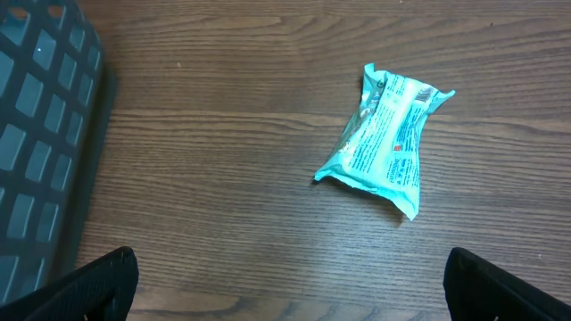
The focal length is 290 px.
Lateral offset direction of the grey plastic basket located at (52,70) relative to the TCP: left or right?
Left.

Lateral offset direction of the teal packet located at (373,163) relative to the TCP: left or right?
Right.

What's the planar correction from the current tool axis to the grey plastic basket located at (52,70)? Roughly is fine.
Left: 162 millimetres; up: 41 millimetres.

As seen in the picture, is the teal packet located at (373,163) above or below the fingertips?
Above.

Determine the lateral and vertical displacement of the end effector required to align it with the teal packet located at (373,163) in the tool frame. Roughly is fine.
Right: 66 millimetres; down: 26 millimetres.

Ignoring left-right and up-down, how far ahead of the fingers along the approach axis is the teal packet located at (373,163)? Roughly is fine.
126 millimetres.

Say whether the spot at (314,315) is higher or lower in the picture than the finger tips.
Lower.

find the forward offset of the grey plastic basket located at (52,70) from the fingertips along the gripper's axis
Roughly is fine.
135 millimetres.

